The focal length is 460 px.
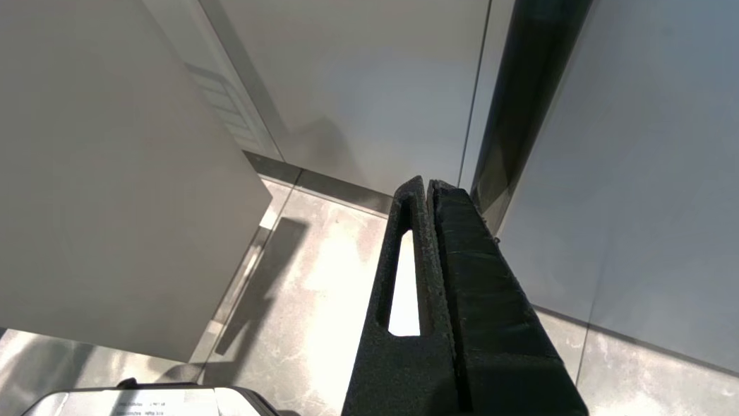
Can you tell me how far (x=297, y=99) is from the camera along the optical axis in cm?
61.1

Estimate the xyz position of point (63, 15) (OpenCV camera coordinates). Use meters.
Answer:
(-0.229, -0.144, 0.353)

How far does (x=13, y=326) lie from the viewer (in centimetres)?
39.2

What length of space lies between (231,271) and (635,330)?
25.54 inches

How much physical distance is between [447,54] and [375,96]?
0.412 ft

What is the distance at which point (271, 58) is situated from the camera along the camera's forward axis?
1.807ft

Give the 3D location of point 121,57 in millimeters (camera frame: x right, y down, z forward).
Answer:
(-217, -132, 409)

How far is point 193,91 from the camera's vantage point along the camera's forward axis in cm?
51.2

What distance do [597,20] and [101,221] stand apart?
0.445 meters

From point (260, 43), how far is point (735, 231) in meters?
0.508

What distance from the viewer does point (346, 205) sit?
2.818 ft

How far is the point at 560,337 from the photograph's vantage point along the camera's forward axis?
78.5 cm

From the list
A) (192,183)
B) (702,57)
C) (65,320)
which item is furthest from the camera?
(192,183)

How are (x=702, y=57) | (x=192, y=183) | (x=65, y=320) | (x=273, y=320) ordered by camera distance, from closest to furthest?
(x=702, y=57), (x=65, y=320), (x=192, y=183), (x=273, y=320)

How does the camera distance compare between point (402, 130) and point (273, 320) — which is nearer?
point (402, 130)

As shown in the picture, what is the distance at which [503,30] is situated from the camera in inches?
15.04

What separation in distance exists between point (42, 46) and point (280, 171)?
559mm

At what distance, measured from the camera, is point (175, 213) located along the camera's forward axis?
0.545m

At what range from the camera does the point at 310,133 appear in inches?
26.87

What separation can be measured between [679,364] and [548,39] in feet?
2.231

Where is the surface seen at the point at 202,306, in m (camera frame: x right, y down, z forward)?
(-0.246, 0.145, 0.680)

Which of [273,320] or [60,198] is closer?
[60,198]

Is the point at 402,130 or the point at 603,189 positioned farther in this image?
the point at 402,130
